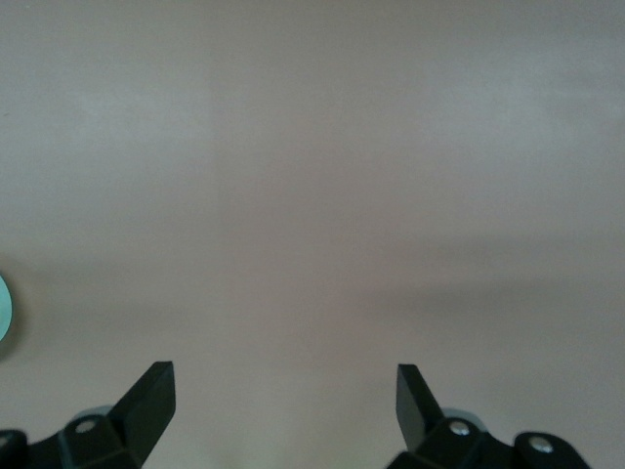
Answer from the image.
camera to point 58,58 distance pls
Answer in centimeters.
I'd estimate 50.3 cm.

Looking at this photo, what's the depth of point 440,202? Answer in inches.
The camera is 21.6 in from point 440,202.

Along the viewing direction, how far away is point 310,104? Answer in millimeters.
Point 310,104 sits about 519 mm away.

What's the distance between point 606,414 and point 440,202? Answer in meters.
Straight line: 0.461 m.

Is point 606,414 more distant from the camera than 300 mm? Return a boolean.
True

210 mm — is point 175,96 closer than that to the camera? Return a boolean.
False

